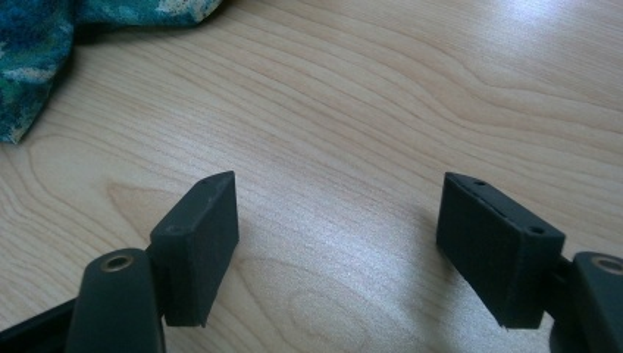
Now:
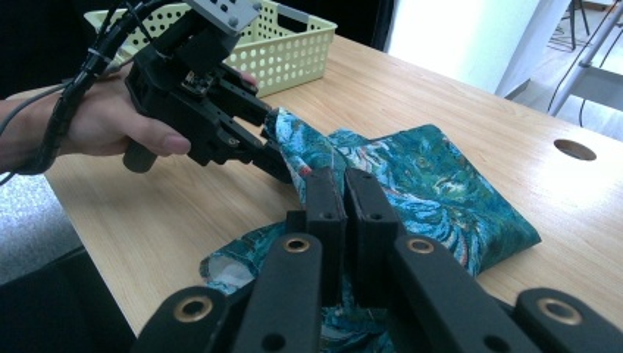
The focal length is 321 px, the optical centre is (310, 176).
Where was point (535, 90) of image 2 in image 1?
out of view
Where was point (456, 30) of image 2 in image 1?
out of view
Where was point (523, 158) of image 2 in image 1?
out of view
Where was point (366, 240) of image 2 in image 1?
on the gripper
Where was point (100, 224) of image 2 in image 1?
out of view
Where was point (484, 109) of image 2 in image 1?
out of view
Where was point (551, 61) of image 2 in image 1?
out of view
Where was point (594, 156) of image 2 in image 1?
out of view
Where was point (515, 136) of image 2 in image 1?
out of view
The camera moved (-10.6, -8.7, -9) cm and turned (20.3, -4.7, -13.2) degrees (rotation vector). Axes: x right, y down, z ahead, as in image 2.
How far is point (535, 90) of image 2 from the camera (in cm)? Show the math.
Same point in image 1: out of view, so can't triangulate
Depth by eye: about 226.6 cm
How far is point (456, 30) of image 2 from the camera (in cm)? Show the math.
Same point in image 1: out of view, so can't triangulate
Depth by eye: about 170.2 cm
